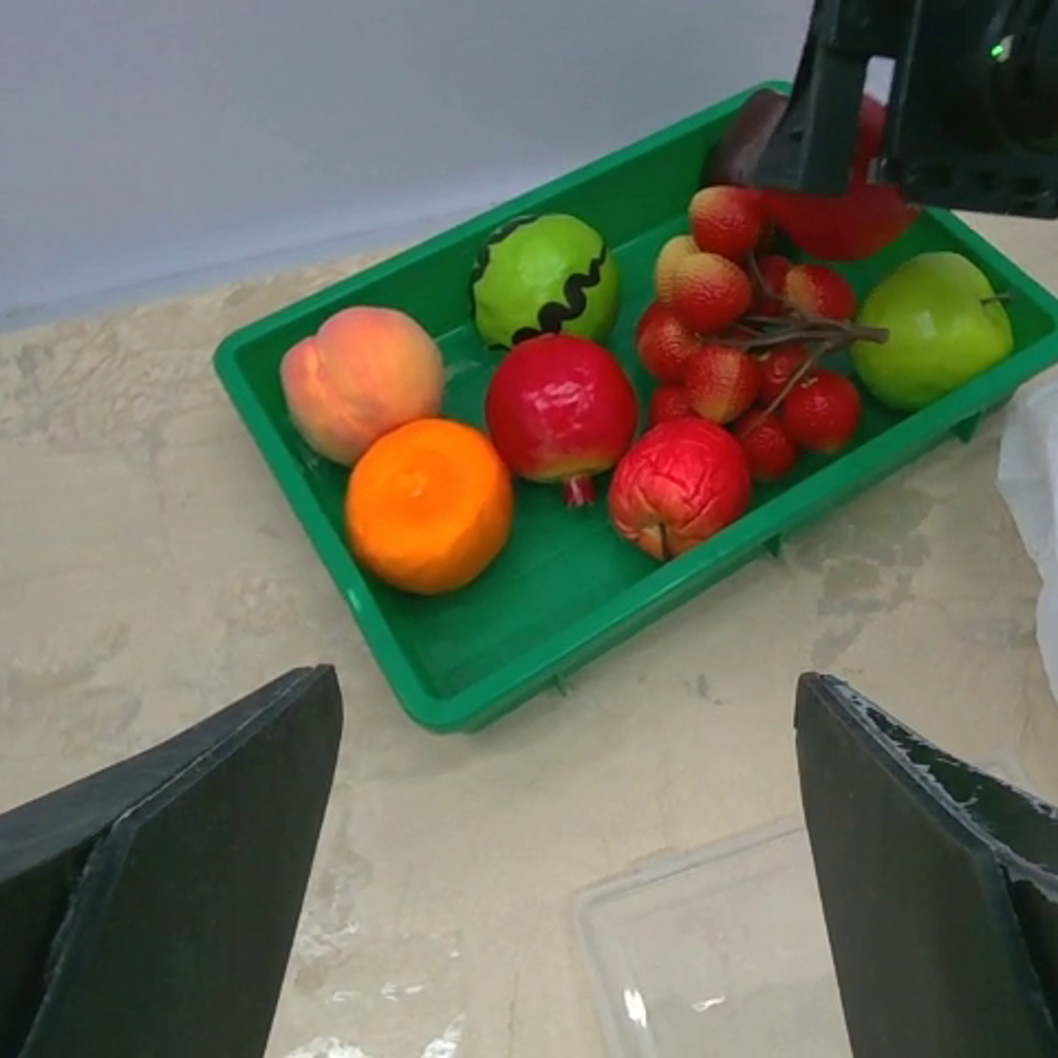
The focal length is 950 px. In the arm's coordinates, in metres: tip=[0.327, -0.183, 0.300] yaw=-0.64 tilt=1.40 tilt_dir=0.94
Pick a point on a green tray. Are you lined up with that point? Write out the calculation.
Green tray: pixel (472, 649)
Going straight down, the gripper lands at: (624, 958)
Gap right in the image ≈ -0.072 m
Gap up in the image ≈ 0.137 m
Image right, in the arm's axes = (cos(yaw), sin(yaw)) = (cos(-0.64), sin(-0.64)) = (0.802, -0.597)
Image up, in the arm's axes = (-sin(yaw), cos(yaw)) = (0.597, 0.802)
Move = gap right · image right + gap up · image up = -0.072 · (0.802, -0.597) + 0.137 · (0.597, 0.802) = (0.024, 0.153) m
New position = tip + move = (0.327, -0.183) + (0.024, 0.153) = (0.351, -0.030) m
Length of the move = √(0.024² + 0.153²) = 0.155 m
Lined up (within 0.02 m)? 0.155 ≥ 0.02, so no
